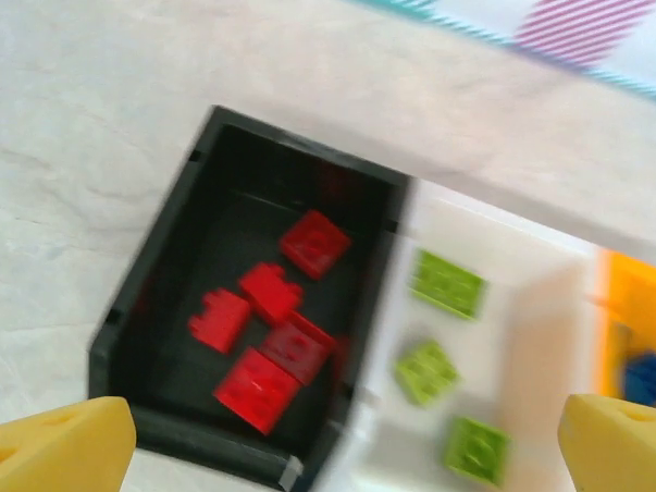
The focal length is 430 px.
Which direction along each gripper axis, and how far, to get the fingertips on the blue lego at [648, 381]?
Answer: You'd move 0.212 m right, 0.132 m down and 0.157 m forward.
